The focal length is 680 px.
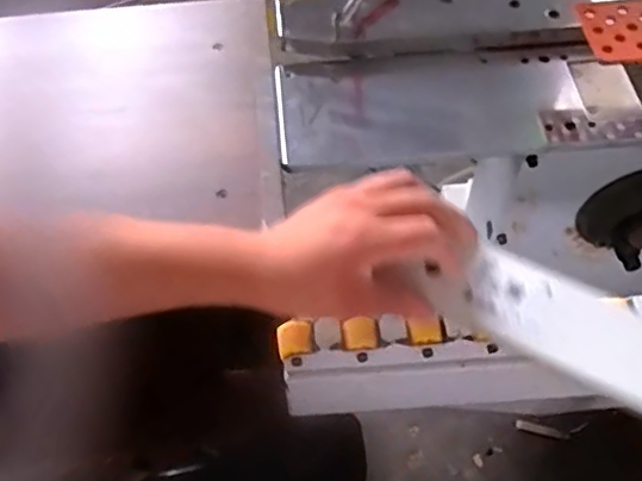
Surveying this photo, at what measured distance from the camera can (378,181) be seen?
48.3 centimetres

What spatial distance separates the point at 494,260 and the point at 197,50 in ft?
1.33

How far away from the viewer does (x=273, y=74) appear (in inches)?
26.65

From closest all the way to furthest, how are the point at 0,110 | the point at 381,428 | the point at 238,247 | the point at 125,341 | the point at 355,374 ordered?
the point at 238,247 < the point at 355,374 < the point at 0,110 < the point at 125,341 < the point at 381,428

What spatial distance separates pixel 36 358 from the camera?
884mm

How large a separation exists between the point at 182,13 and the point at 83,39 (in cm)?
10.8

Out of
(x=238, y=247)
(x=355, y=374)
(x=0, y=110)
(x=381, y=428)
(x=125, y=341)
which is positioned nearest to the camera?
(x=238, y=247)

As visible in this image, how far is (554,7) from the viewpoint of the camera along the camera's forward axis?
2.249 ft

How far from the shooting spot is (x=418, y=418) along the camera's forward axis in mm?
1372

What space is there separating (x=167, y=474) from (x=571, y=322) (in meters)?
0.40

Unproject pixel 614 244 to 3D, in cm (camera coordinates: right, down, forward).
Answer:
(31.7, 0.5, 73.3)

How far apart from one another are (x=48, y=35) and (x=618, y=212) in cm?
60.8

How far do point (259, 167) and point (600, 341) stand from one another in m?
0.32

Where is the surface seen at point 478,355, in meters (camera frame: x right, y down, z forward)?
(0.121, 0.089, 0.517)

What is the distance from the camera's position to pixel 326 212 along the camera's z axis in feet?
1.51

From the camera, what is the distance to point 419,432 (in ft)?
4.47

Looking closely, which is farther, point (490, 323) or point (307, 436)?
point (307, 436)

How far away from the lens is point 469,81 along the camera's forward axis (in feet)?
3.53

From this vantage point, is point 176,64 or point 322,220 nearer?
point 322,220

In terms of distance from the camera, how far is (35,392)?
881mm

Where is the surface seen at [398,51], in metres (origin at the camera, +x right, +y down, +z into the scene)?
(0.079, -0.190, 0.694)

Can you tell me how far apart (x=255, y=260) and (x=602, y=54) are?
359mm

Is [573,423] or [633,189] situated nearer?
[633,189]
